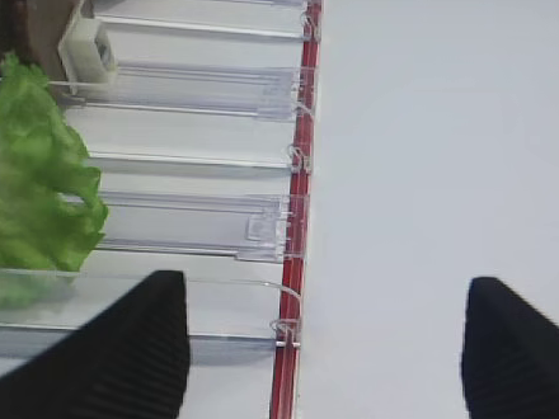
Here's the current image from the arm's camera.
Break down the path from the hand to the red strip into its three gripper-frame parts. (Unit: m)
left: 0.022 metres, down: 0.124 metres, forward: 0.130 metres
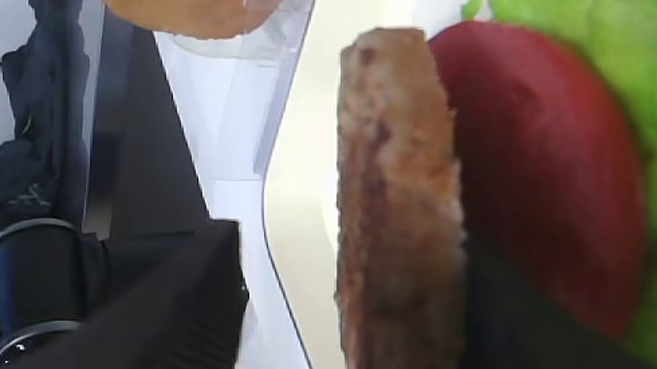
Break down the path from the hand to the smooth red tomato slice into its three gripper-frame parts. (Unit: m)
right: 0.039 metres, up: 0.013 metres, forward: 0.007 metres
